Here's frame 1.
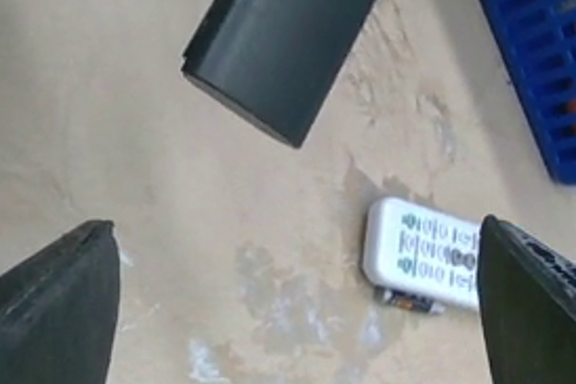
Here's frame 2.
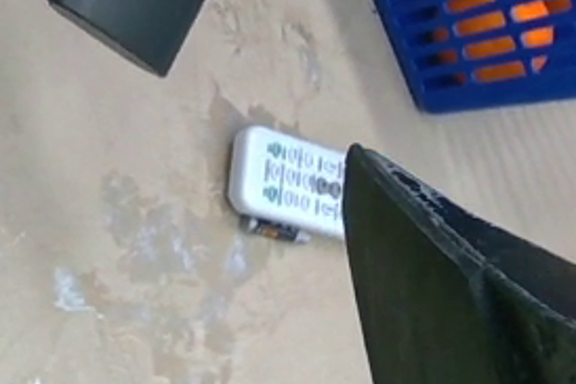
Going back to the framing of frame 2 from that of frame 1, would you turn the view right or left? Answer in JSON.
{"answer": "right"}
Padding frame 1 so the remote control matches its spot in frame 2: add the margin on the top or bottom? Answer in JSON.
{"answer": "bottom"}
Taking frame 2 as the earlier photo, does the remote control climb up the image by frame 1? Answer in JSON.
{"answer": "no"}
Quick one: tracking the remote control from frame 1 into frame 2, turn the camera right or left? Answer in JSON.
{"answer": "left"}
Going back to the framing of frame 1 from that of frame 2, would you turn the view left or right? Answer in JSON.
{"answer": "left"}
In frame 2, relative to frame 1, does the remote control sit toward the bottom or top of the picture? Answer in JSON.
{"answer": "top"}
